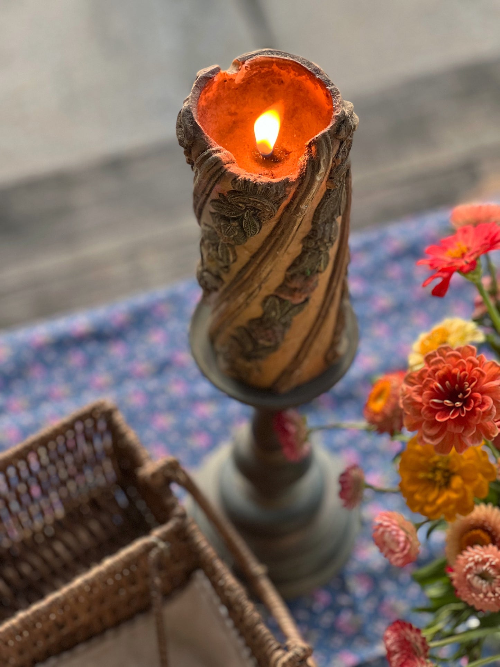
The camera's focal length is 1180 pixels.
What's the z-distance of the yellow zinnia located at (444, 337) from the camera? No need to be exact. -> 61cm
